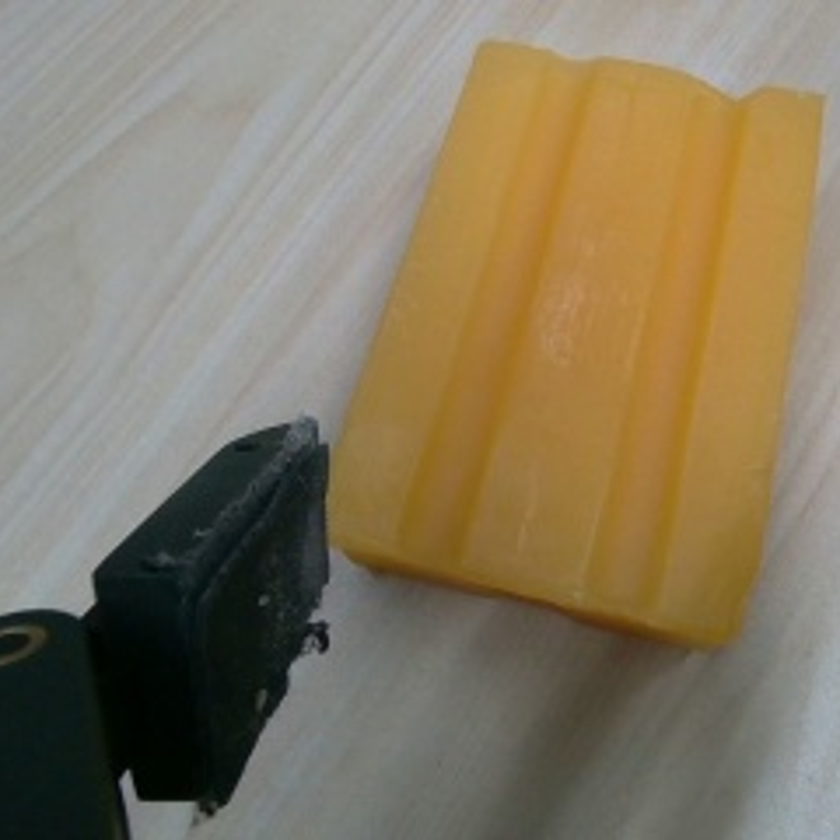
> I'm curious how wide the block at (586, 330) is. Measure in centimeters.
That'd be about 6.9 cm.
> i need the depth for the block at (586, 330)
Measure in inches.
I'd say 5.1 in.
